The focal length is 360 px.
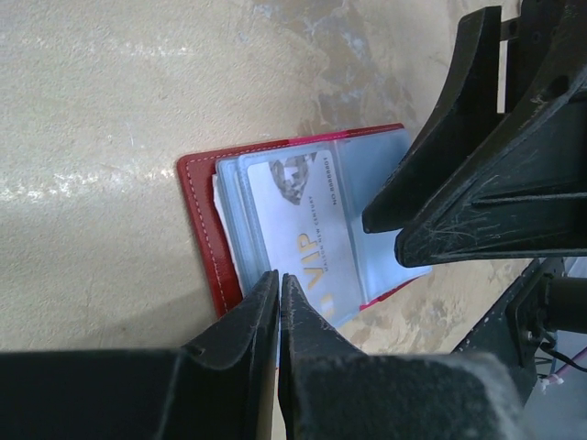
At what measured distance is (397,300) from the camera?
9.47 inches

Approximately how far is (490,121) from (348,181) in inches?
3.02

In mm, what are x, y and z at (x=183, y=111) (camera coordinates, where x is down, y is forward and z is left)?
(-45, 145, 47)

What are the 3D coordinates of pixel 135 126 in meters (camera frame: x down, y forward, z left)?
(-0.036, 0.132, 0.061)

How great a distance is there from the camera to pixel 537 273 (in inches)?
16.57

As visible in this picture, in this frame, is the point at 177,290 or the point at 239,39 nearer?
the point at 177,290

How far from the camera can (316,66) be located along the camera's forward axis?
0.647 feet

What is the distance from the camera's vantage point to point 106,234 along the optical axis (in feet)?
0.408

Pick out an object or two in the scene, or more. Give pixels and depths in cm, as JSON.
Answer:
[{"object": "silver credit card", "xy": [307, 221], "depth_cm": 17.0}]

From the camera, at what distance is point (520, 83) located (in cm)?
16.5

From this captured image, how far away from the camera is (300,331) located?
0.086 meters

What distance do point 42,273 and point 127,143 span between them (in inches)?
2.05

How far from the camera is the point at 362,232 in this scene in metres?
0.198

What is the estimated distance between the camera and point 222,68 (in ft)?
0.517

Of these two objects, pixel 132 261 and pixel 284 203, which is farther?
pixel 284 203

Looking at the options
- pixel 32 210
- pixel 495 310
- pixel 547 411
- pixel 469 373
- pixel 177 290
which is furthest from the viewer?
pixel 547 411

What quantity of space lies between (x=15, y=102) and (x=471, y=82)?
18.5 centimetres

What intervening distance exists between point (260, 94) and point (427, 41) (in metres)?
0.183
